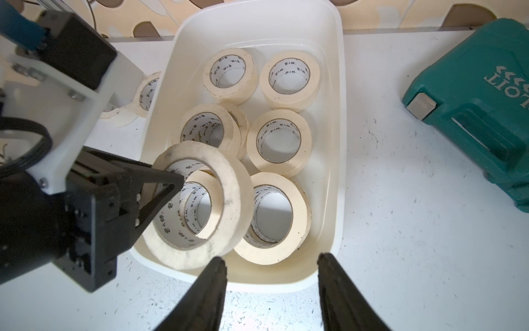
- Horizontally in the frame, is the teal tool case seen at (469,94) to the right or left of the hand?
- right
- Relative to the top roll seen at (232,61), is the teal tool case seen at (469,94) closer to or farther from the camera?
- closer
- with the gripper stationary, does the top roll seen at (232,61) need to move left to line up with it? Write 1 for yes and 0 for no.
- 0
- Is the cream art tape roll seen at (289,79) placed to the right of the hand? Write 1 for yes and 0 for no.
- 1
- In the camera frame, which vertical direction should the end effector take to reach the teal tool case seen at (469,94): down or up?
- up
